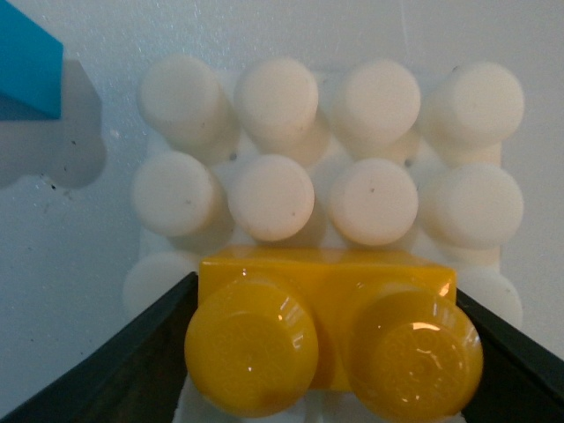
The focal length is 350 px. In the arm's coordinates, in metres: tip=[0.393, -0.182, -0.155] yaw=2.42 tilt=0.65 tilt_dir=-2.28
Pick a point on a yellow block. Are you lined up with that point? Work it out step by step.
Yellow block: at (330, 338)
Going straight down, the gripper lands at: (311, 290)
Error right in the image ≈ 0.002 m
Error up in the image ≈ -0.009 m
Image right, in the arm's axes = (cos(yaw), sin(yaw)) = (cos(2.42), sin(2.42)) = (-0.751, 0.661)
Image up, in the arm's axes = (-sin(yaw), cos(yaw)) = (-0.661, -0.751)
Move = error right * image right + error up * image up = 0.002 * (-0.751, 0.661) + (-0.009) * (-0.661, -0.751) = (0.004, 0.008) m
Target = tip + move = (0.393, -0.182) + (0.004, 0.008) = (0.397, -0.174) m
Length of the move = sqrt(0.004^2 + 0.008^2) = 0.009 m
Lined up (within 0.02 m)? 0.009 < 0.02, so yes
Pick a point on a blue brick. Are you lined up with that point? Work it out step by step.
Blue brick: at (26, 62)
Going straight down, the gripper lands at: (311, 290)
Error right in the image ≈ -0.091 m
Error up in the image ≈ 0.067 m
Image right, in the arm's axes = (cos(yaw), sin(yaw)) = (cos(2.42), sin(2.42)) = (-0.751, 0.661)
Image up, in the arm's axes = (-sin(yaw), cos(yaw)) = (-0.661, -0.751)
Move = error right * image right + error up * image up = -0.091 * (-0.751, 0.661) + 0.067 * (-0.661, -0.751) = (0.024, -0.110) m
Target = tip + move = (0.393, -0.182) + (0.024, -0.110) = (0.417, -0.292) m
Length of the move = sqrt(0.024^2 + (-0.110)^2) = 0.113 m
Lined up (within 0.02 m)? 0.113 >= 0.02, so no
